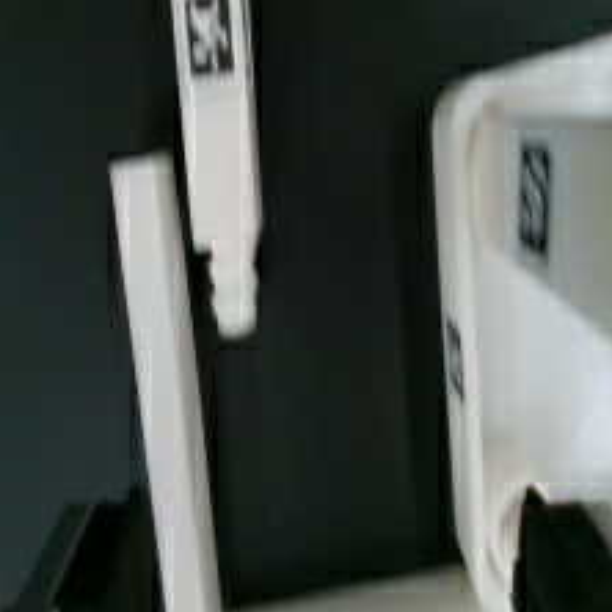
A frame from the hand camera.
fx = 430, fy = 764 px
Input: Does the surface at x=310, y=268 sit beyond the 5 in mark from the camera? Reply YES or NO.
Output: YES
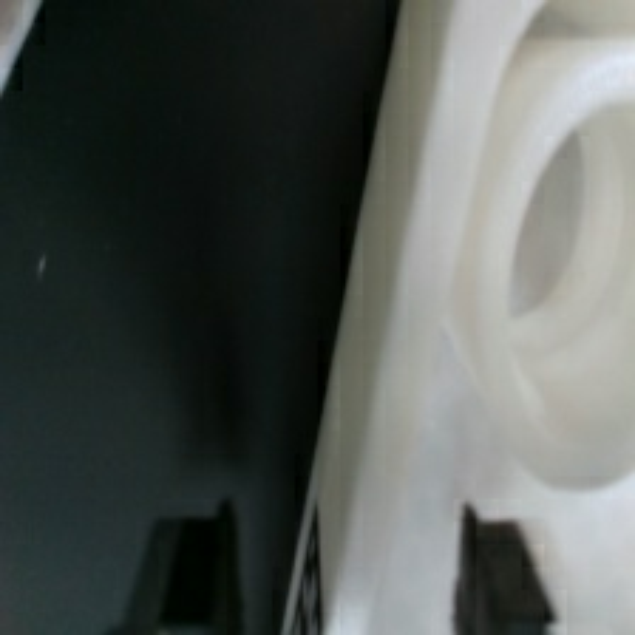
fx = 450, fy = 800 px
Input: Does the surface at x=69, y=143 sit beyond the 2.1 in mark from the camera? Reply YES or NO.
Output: YES
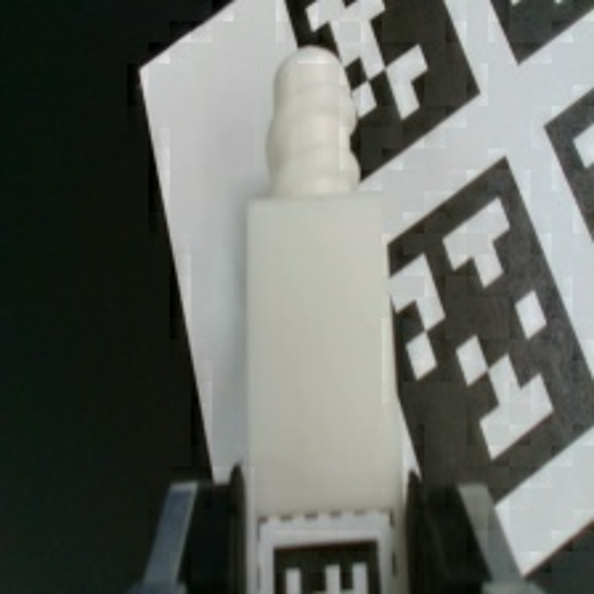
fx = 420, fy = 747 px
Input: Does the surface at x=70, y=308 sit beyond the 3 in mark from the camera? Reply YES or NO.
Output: YES
